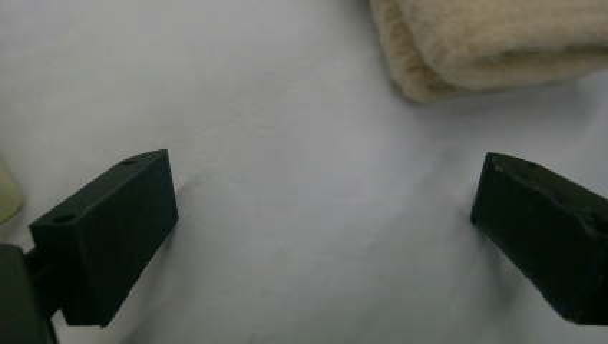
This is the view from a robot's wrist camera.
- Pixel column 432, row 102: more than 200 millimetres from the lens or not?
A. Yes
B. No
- B
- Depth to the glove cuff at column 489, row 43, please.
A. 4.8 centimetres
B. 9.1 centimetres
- B
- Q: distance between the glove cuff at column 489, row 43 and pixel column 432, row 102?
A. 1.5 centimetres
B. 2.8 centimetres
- B
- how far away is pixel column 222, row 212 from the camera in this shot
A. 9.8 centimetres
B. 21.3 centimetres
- A
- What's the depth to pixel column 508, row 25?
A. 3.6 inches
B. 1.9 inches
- A
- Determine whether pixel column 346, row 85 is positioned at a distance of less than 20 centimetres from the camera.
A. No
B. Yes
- B
